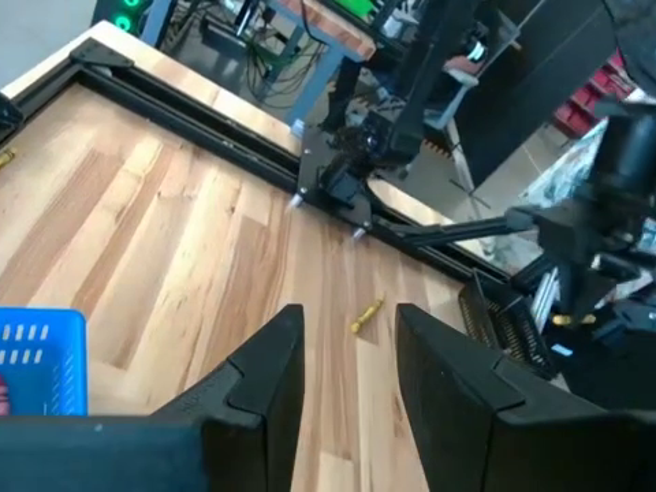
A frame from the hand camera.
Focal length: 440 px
Gripper direction (vertical, image) to get away from the red crayon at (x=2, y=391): up.
Keeping the gripper fixed, to line up with it the red crayon would have to be pushed in this view to the right.
